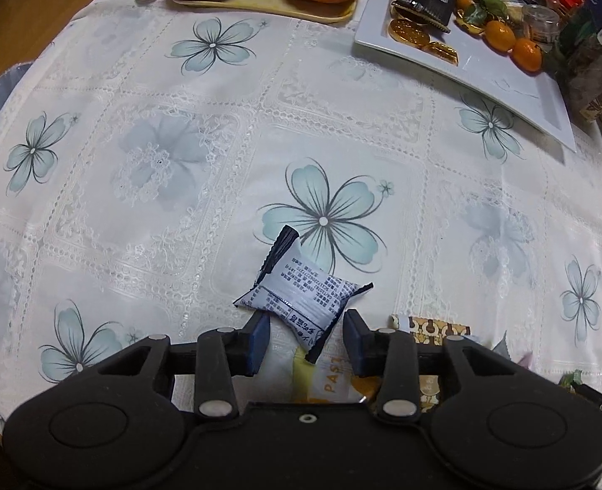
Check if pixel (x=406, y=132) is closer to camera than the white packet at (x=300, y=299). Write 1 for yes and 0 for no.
0
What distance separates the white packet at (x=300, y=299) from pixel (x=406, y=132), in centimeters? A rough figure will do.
14 cm
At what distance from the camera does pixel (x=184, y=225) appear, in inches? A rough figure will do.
7 in
